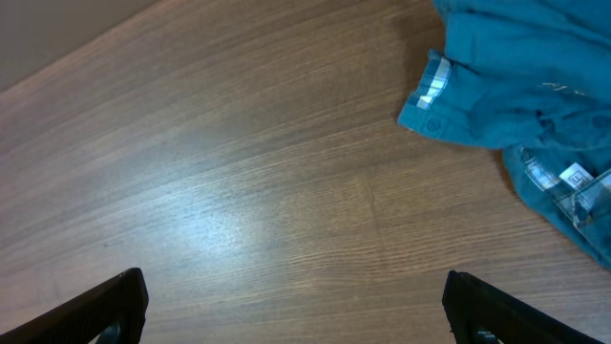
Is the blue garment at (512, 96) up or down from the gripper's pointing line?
up
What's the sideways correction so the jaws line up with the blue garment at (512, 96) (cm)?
right by 16.5 centimetres
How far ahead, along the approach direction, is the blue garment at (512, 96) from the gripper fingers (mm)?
~175 millimetres
